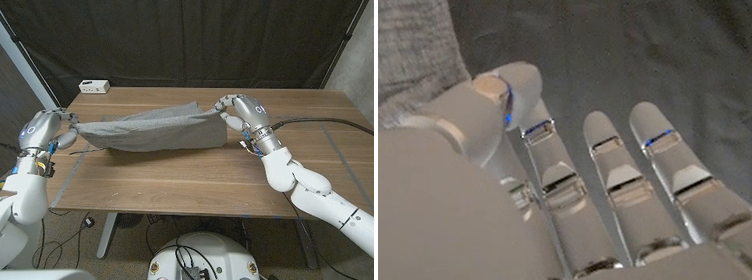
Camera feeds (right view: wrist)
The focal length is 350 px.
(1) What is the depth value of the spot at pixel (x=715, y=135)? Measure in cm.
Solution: 72.6
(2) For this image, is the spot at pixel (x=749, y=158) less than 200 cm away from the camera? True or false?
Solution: true
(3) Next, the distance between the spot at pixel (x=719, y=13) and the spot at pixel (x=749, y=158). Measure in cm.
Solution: 25.2
